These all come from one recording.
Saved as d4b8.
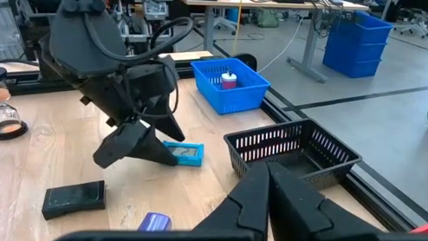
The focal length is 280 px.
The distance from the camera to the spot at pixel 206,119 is fifty-two centimetres.
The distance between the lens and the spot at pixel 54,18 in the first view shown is twenty-six centimetres.
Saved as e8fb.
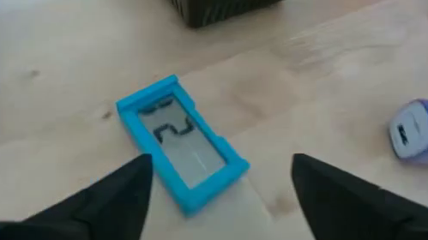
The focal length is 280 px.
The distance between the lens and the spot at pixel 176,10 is nineteen centimetres.
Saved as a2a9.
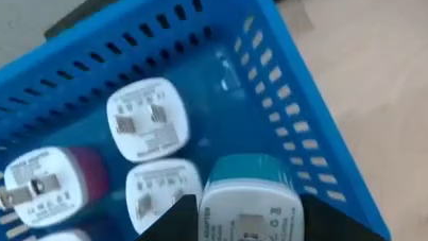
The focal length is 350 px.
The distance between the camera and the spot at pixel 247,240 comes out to nine centimetres.
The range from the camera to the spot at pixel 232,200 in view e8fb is thirteen centimetres.
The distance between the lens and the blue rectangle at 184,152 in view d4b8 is forty-one centimetres.
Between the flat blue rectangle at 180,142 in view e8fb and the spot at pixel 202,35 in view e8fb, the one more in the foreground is the flat blue rectangle at 180,142 in view e8fb.
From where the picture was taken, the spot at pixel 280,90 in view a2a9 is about thirteen centimetres away.
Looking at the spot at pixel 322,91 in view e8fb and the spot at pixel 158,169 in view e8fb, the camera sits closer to the spot at pixel 158,169 in view e8fb.
